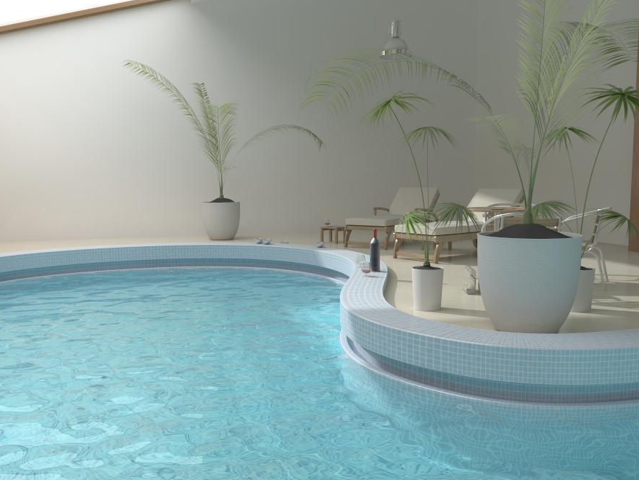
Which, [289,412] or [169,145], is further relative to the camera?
[169,145]

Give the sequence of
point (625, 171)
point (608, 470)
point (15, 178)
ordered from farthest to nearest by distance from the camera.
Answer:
point (15, 178)
point (625, 171)
point (608, 470)

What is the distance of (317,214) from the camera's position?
12.5 m

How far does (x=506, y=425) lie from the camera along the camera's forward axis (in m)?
3.34

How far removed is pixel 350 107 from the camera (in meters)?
12.5

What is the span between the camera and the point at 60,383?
4.06 meters

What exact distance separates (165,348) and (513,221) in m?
3.04

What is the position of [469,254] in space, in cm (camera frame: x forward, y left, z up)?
(864, -200, -20)

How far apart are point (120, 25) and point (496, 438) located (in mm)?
10265

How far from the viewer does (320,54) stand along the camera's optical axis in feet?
40.2

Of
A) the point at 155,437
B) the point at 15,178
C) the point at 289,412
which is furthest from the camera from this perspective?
the point at 15,178

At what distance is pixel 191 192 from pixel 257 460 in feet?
30.5

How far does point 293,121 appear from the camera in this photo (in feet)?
40.1

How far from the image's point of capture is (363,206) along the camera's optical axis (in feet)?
41.9

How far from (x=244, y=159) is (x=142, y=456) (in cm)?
940

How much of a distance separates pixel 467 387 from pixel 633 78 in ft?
23.3

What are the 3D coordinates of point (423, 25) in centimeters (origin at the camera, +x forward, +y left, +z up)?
(1278, -204, 420)

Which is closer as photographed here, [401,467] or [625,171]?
[401,467]

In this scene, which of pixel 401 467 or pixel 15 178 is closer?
pixel 401 467

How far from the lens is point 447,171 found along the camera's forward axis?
13197 millimetres

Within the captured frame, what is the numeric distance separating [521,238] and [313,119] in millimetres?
8633

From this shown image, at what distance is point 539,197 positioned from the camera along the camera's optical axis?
37.1 feet

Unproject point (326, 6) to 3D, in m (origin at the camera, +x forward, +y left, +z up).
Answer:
(12.20, -0.13, 4.38)
